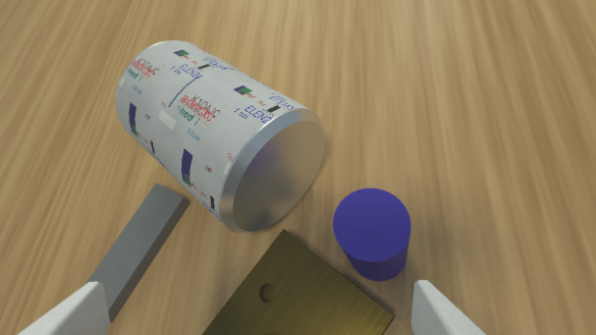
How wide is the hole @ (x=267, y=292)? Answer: 1 cm
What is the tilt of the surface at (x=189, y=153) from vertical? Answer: 53 degrees
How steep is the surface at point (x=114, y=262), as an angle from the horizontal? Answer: 0 degrees
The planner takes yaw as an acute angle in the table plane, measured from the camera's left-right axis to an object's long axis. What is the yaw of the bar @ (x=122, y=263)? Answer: 61 degrees
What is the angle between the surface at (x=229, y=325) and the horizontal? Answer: 0 degrees
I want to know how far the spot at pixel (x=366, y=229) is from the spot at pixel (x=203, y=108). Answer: 9 cm
